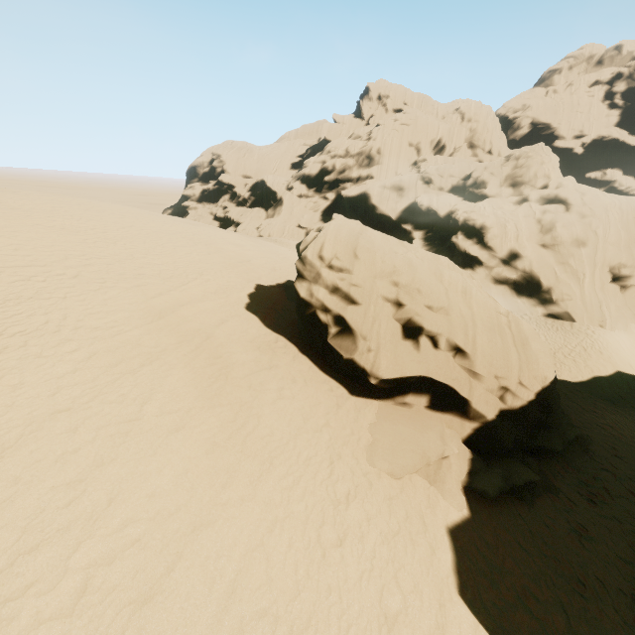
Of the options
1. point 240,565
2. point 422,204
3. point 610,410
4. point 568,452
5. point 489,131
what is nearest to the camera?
point 240,565

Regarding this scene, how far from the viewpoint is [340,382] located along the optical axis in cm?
985

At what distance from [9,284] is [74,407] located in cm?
520

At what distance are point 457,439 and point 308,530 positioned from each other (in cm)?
493

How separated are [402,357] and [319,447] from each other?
3.47 m

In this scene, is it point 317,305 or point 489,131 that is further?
point 489,131

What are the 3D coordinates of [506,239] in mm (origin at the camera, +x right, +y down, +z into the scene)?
(15571, -6416, 26156)

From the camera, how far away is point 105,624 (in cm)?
364

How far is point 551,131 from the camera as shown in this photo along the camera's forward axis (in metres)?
60.5

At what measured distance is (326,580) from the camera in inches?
191

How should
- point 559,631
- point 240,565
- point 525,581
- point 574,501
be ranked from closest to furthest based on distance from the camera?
point 240,565, point 559,631, point 525,581, point 574,501

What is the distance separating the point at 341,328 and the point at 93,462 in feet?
21.9

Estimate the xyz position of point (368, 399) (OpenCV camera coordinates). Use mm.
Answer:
(1533, 2455, 9523)

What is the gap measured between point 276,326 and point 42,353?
668 centimetres

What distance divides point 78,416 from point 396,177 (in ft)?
146

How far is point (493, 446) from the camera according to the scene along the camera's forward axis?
28.8 feet

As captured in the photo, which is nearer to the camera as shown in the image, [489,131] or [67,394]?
[67,394]

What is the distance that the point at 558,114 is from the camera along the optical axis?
60.2 meters

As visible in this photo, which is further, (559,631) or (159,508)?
(559,631)

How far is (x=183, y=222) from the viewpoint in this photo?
2514 centimetres

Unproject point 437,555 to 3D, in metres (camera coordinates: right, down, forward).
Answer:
(2.20, 4.37, 5.84)

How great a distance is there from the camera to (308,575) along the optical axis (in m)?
4.85

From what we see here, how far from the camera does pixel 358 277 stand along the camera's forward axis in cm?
991
